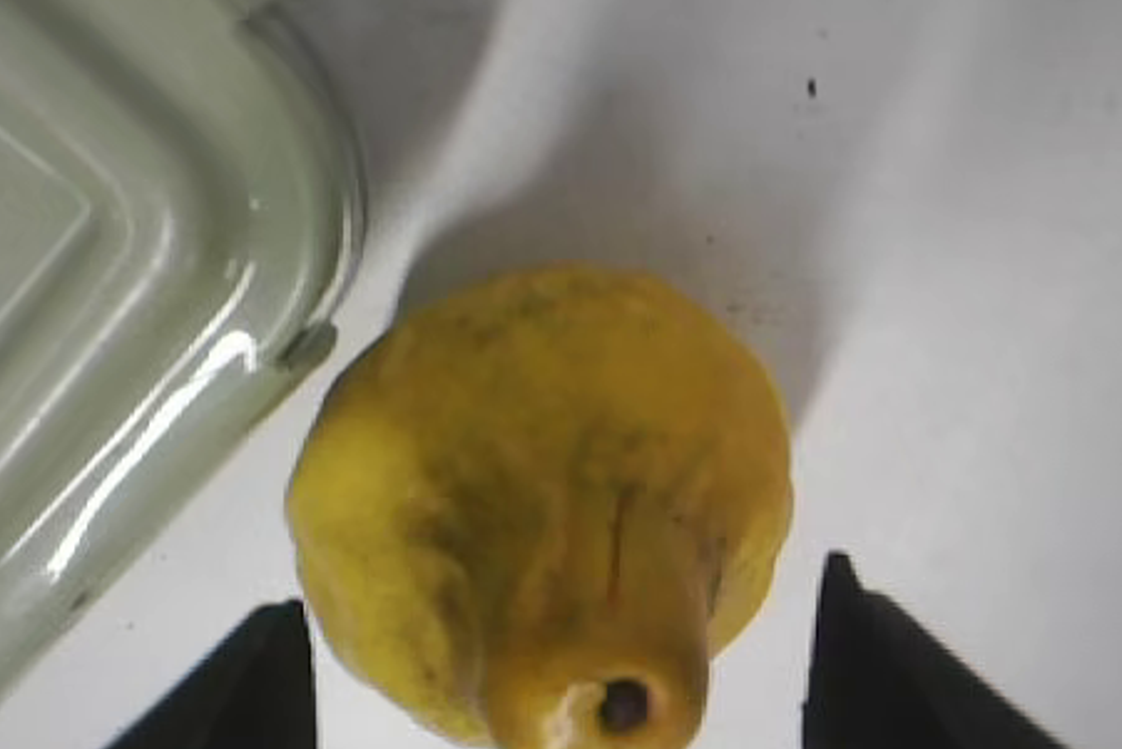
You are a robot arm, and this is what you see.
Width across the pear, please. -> About 66 millimeters
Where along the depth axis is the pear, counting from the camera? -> About 143 millimeters
